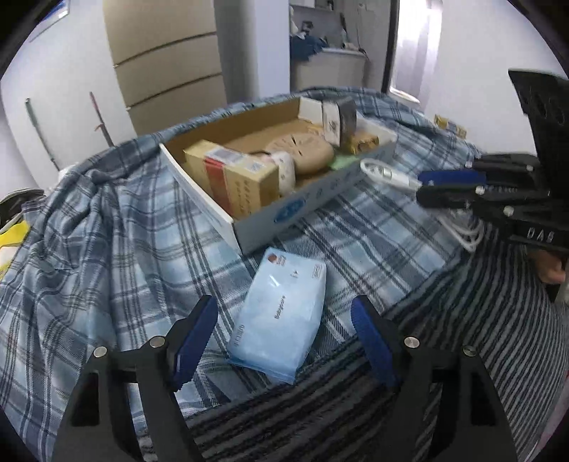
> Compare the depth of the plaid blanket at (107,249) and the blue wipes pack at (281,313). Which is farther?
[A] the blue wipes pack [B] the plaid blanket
B
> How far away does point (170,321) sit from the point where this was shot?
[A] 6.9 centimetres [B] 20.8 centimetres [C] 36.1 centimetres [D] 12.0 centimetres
D
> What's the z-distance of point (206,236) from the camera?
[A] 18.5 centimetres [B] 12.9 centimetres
A
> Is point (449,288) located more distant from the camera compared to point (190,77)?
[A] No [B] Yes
A
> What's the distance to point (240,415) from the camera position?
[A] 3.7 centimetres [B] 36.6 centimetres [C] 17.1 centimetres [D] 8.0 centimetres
D
